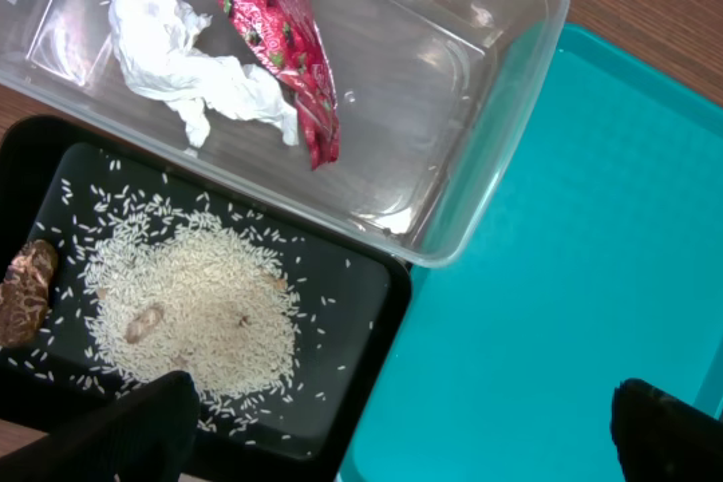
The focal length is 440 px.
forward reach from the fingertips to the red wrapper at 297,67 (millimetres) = 234
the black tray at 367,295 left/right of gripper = left
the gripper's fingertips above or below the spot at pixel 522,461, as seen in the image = above
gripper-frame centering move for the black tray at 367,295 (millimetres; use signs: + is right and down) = [-31, 113]
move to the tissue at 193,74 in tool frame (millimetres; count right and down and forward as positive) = [-135, -48, 220]
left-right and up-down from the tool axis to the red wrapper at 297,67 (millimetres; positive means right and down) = [-72, -50]
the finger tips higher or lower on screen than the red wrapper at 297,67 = lower
